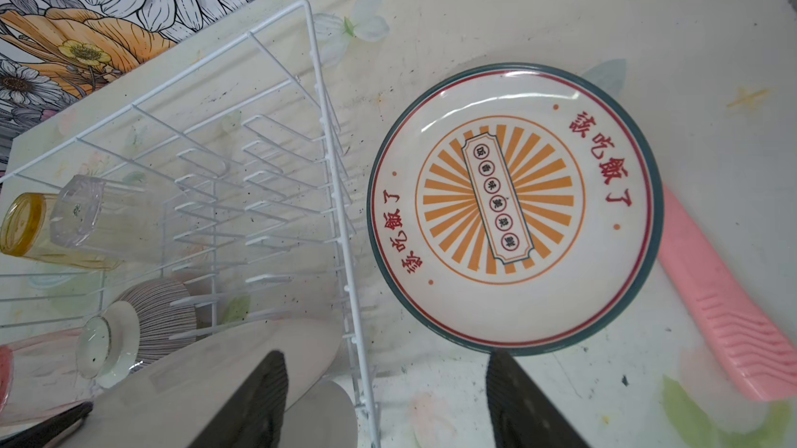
Input: Which direction, left or right, in the camera's frame, would you tell someone to slide the pink ribbed handle so it sits level with the gripper side to side?
Output: Left
Input: Assuming x increases rightward, does the pink ribbed handle have a smaller x-coordinate than the image's centre pixel?
Output: No
